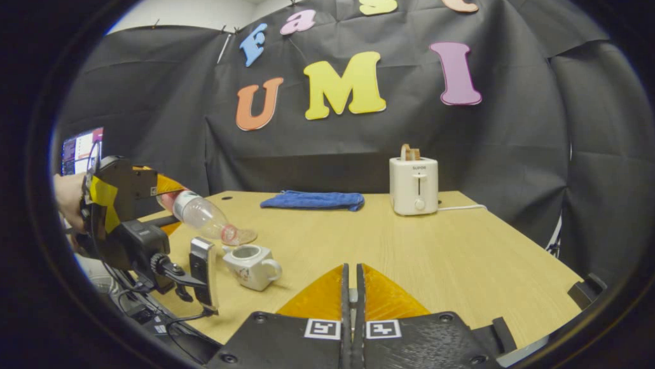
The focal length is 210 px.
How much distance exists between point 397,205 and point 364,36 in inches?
32.93

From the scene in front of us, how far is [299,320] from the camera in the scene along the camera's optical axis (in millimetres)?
70

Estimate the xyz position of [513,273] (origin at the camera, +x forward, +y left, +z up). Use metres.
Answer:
(0.172, -0.262, -0.156)

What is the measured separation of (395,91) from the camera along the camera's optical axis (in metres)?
0.660

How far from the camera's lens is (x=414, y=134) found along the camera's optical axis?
664mm

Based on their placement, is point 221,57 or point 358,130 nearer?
point 358,130

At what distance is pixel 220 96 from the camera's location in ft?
3.515

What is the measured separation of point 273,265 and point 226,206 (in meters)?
0.610

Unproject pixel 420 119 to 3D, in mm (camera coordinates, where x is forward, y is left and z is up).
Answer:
(637, -326, 265)

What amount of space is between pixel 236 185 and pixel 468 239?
3.647 ft

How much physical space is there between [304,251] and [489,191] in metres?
0.674

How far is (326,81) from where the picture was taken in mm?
790

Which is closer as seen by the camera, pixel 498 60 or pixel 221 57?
pixel 498 60

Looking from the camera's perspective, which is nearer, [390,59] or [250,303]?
[250,303]

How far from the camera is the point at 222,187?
3.710 feet

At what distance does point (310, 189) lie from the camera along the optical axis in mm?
886

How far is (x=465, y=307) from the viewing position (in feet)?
0.501

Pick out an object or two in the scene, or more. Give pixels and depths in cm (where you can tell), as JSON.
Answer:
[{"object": "white toaster", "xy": [414, 185], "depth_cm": 49.3}, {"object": "bottle", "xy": [204, 218]}, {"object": "blue cloth", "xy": [314, 200], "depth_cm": 69.8}, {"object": "teapot", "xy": [254, 264], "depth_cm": 23.5}]
